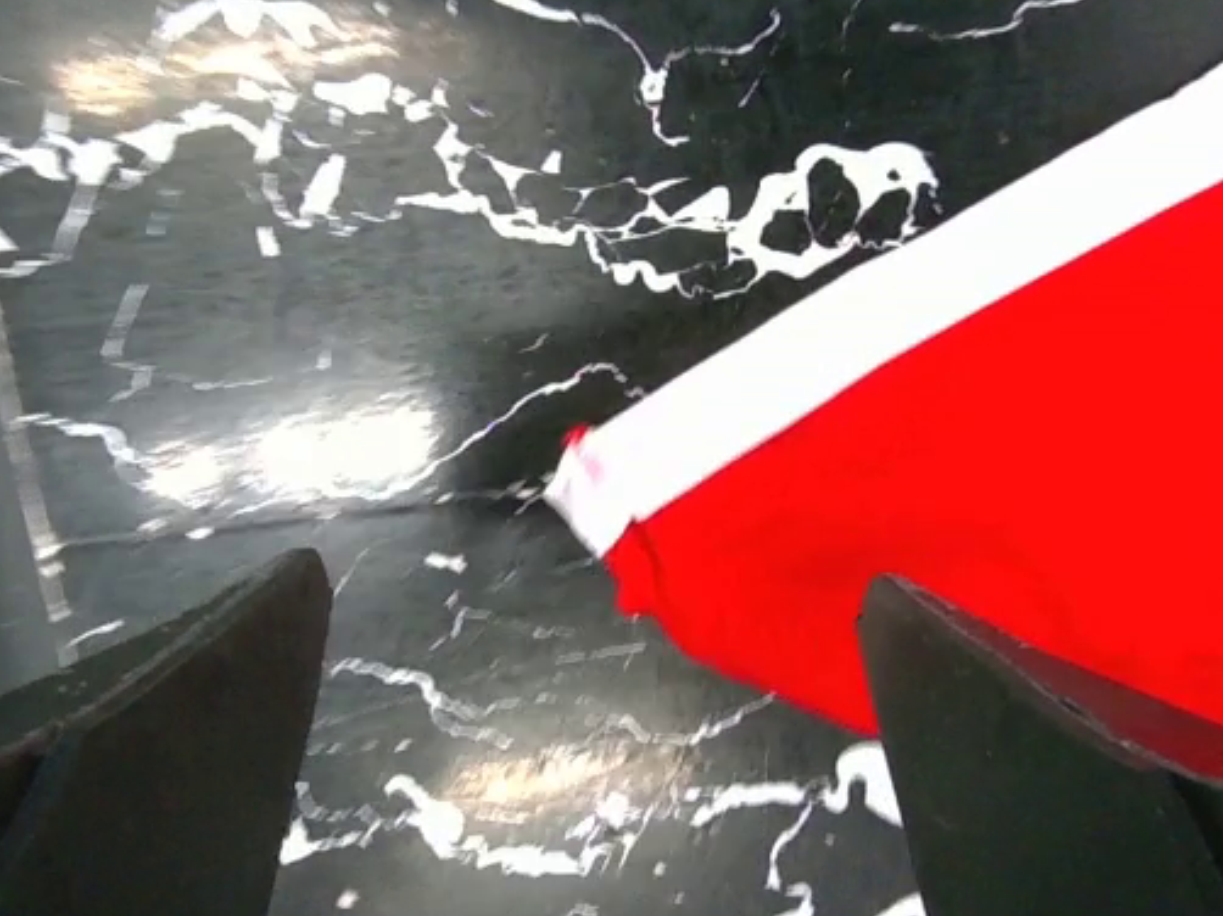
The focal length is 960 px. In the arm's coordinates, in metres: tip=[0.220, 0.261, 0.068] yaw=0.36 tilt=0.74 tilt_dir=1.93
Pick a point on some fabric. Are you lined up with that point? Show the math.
Fabric: at (1068, 412)
Spot straight below the gripper: (587, 524)
Offset right in the image ≈ 0.100 m
Offset up in the image ≈ 0.024 m
Image right, in the arm's axes = (cos(yaw), sin(yaw)) = (cos(0.36), sin(0.36)) = (0.936, 0.352)
Image up, in the arm's axes = (-sin(yaw), cos(yaw)) = (-0.352, 0.936)
Move = offset right × image right + offset up × image up = 0.100 × (0.936, 0.352) + 0.024 × (-0.352, 0.936) = (0.085, 0.058) m
Target = tip + move = (0.220, 0.261) + (0.085, 0.058) = (0.305, 0.319) m
Length of the move = √(0.085² + 0.058²) = 0.103 m
Lined up (within 0.02 m)? 0.103 ≥ 0.02, so no
